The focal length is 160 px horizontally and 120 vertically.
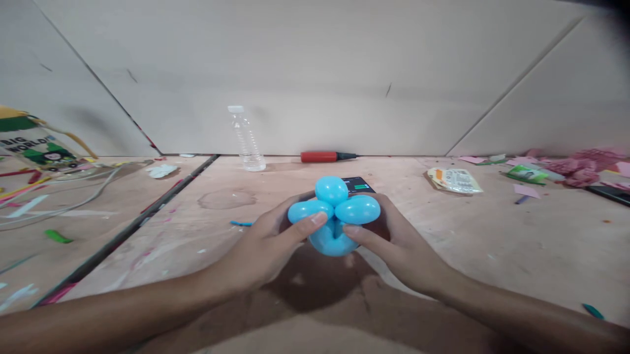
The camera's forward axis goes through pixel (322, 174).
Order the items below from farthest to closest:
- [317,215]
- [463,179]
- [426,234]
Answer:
[463,179], [426,234], [317,215]

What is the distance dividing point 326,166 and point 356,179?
0.133 m

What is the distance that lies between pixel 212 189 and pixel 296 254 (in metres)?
0.294

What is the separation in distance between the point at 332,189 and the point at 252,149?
33.6cm

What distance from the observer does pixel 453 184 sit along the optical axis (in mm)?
472

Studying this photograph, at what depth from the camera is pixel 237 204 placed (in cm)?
34.7

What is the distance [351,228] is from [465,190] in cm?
44.7

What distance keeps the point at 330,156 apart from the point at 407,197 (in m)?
0.285

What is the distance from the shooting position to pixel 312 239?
17.6 centimetres

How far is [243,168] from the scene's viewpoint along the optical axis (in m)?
0.480

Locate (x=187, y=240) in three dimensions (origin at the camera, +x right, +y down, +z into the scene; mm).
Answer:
(-224, 145, 264)

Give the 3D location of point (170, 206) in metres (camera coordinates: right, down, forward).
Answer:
(-0.322, 0.090, 0.336)

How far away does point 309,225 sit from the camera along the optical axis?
15.4cm

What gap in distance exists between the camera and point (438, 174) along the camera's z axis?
507mm

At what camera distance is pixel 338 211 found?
0.182 m

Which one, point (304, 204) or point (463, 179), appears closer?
point (304, 204)

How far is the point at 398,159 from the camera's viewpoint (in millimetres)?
630

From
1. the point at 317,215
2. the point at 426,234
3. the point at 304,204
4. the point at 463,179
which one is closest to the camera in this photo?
the point at 317,215

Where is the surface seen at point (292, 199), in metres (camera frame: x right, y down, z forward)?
(-0.040, 0.043, 0.206)

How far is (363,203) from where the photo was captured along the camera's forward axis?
18.5 centimetres

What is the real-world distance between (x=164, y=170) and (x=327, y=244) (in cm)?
53.2

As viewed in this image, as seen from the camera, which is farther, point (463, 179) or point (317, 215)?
point (463, 179)
